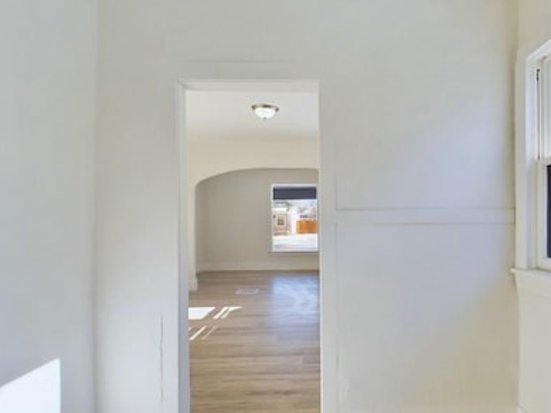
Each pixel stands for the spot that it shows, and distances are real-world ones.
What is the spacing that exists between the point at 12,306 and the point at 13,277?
0.35ft

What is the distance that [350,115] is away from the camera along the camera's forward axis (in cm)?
200

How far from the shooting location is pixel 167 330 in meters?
2.09

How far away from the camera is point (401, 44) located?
1.97 m

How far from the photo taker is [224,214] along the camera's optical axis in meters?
8.59

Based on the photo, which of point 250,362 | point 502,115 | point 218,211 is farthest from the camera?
point 218,211

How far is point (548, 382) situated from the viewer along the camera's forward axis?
156cm

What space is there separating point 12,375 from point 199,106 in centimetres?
344

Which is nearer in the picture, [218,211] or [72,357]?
[72,357]

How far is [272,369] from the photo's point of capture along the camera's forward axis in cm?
292

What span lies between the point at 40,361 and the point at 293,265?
6.84m

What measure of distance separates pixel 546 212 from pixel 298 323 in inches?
121

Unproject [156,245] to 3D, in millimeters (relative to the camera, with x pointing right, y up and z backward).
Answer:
(-603, -215, -2116)

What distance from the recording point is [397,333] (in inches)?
75.6

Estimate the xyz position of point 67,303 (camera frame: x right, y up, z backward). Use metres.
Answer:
(-0.94, -0.46, -1.92)

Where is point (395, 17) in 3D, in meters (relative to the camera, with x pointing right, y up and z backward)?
(0.69, 1.06, -1.98)

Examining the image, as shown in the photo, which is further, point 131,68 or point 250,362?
point 250,362

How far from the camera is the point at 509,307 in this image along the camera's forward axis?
6.06ft

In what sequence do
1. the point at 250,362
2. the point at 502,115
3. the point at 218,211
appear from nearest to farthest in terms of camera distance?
1. the point at 502,115
2. the point at 250,362
3. the point at 218,211

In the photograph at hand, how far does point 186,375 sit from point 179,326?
0.32 metres

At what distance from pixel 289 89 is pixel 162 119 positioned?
71 cm

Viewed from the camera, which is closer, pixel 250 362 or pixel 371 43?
pixel 371 43

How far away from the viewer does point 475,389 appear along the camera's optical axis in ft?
6.09
